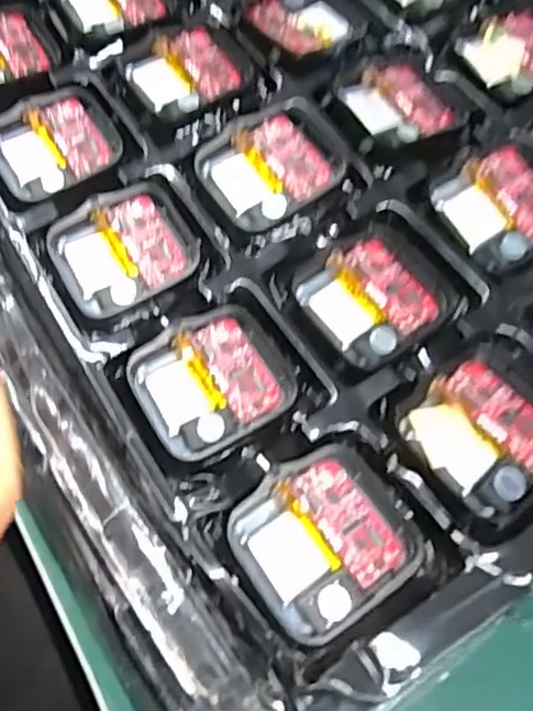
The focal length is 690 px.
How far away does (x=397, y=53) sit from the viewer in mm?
261

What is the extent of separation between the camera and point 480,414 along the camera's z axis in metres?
0.208

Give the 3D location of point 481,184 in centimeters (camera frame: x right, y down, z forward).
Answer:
(6.9, -5.9, 24.2)

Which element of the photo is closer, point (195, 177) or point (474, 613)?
point (474, 613)

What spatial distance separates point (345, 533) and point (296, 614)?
24mm

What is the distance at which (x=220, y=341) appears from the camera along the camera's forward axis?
213 millimetres

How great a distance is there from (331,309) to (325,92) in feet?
0.267

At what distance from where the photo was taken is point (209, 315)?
211 millimetres

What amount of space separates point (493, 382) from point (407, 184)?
2.75 inches

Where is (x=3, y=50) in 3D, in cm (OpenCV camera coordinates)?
(-9.7, -11.5, 23.3)

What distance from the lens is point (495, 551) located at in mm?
194

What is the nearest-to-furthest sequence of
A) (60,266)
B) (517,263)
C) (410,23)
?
(60,266)
(517,263)
(410,23)

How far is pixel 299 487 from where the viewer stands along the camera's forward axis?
0.200 meters

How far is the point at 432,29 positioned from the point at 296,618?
216 mm

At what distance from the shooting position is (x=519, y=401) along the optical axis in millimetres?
211

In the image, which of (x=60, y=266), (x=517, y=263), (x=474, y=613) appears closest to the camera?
(x=474, y=613)

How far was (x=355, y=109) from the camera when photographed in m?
0.247

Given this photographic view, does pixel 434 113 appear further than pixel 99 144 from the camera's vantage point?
Yes

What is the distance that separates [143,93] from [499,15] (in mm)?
144

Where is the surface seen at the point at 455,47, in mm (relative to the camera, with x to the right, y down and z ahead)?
(70, -118, 268)

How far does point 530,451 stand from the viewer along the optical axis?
0.675 feet

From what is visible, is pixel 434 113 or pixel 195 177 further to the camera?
pixel 434 113

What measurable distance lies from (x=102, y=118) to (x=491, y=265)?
13.8cm
